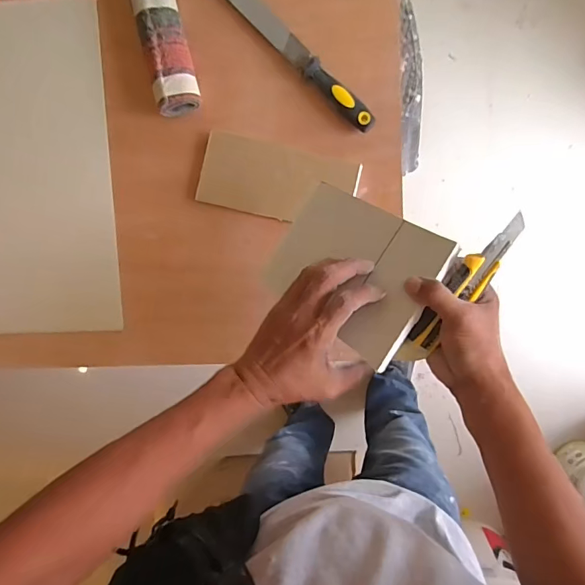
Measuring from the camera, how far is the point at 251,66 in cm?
61.1

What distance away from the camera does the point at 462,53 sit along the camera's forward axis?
135.6 cm

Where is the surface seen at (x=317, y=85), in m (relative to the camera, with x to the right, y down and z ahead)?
(0.036, -0.270, 0.588)

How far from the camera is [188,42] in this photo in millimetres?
623

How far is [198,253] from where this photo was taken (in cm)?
64.4

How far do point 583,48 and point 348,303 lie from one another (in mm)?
1477

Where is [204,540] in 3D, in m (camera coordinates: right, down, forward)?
(-0.075, 0.216, 0.375)

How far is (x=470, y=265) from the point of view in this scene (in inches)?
15.09

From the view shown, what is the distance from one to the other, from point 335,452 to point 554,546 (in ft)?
3.688

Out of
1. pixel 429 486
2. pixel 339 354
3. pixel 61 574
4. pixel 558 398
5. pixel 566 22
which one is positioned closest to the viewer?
pixel 61 574

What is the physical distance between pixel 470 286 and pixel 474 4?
1332mm

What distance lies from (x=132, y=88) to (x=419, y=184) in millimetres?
965

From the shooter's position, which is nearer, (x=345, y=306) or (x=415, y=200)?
(x=345, y=306)

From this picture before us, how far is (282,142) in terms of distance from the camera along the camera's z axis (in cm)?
60.5

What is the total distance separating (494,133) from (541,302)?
0.648m

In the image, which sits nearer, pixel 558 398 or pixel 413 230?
pixel 413 230

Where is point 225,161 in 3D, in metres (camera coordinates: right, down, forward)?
(-0.087, -0.177, 0.622)

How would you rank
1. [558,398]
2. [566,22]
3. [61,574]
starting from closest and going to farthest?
1. [61,574]
2. [566,22]
3. [558,398]

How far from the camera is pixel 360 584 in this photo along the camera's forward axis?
31.6cm

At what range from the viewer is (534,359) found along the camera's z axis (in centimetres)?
158.1

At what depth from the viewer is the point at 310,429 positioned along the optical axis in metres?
1.132

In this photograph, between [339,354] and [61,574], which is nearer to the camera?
[61,574]

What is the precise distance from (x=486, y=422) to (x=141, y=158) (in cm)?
55.9
